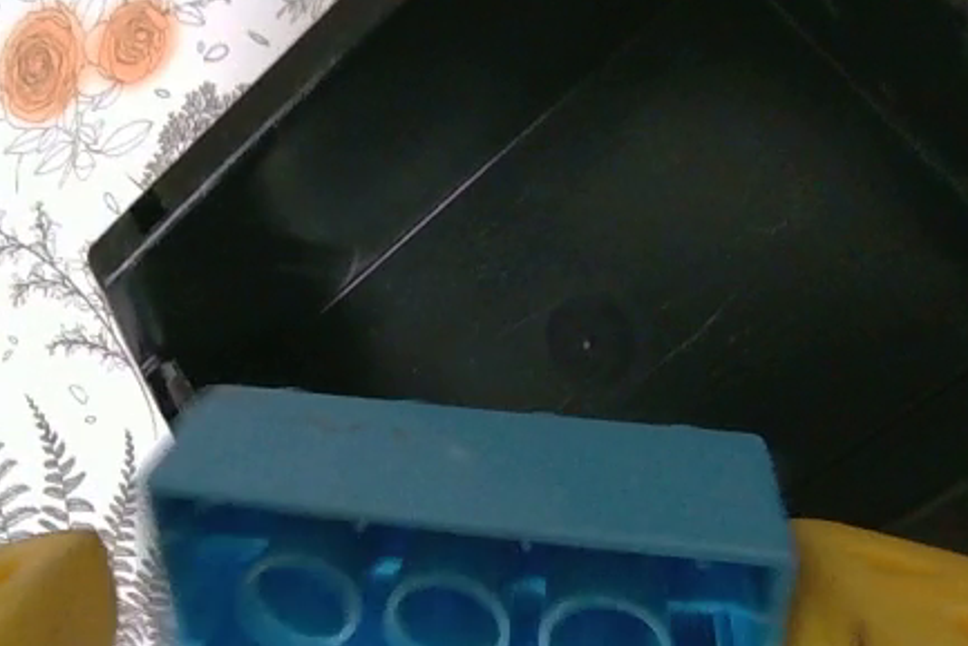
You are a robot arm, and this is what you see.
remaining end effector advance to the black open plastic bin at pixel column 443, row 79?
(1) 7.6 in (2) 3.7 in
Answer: (2) 3.7 in
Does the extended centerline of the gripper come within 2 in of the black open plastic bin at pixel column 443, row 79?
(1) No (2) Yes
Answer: (2) Yes
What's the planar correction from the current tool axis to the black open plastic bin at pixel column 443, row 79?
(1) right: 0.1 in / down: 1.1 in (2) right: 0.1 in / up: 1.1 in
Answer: (2) right: 0.1 in / up: 1.1 in
